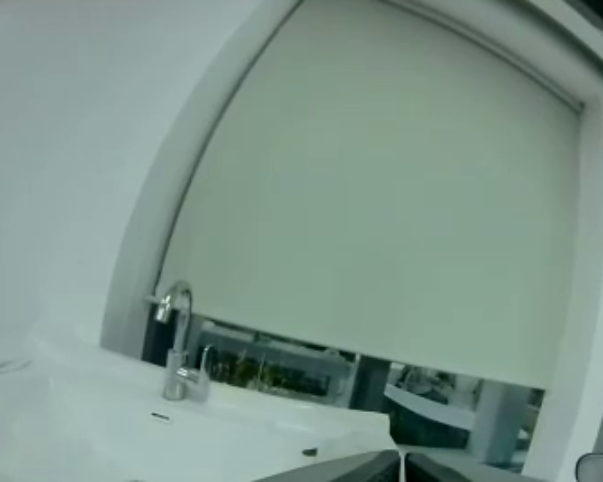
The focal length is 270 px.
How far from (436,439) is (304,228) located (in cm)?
137.2

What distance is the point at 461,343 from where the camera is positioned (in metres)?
0.766

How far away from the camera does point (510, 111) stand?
3.328 ft

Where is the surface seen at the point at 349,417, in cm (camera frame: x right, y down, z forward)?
(9.2, 41.3, 55.0)

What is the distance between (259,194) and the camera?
0.908 metres

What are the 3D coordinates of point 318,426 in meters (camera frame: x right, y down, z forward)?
(0.015, 0.405, 0.520)

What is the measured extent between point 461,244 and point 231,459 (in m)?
0.911

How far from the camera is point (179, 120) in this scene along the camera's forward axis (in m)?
0.799

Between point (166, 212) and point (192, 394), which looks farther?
point (166, 212)

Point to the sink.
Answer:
(89, 437)

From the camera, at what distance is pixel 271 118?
0.978 meters

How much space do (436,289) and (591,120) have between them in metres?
1.424

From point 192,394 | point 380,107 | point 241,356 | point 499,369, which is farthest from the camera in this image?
point 241,356

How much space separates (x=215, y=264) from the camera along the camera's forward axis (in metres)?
0.860

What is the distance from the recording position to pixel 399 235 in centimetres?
86.4

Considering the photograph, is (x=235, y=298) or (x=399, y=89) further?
(x=399, y=89)

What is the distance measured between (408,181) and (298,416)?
80.6 cm

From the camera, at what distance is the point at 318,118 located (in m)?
0.976
